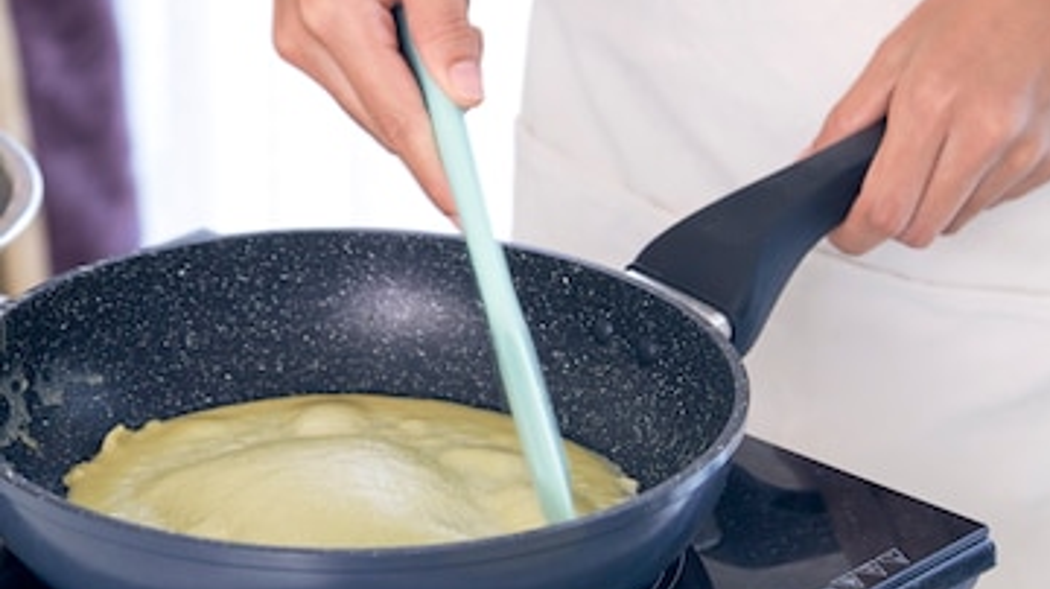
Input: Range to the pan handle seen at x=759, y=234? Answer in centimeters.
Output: roughly 148.2 centimeters
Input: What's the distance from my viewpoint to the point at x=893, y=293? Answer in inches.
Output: roughly 68.4 inches
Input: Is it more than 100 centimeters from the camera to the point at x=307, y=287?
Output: yes
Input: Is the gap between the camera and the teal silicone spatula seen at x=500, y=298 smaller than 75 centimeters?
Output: no
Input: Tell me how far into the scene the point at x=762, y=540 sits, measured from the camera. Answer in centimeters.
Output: roughly 139.6 centimeters
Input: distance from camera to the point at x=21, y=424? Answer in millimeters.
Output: roughly 1416 millimeters
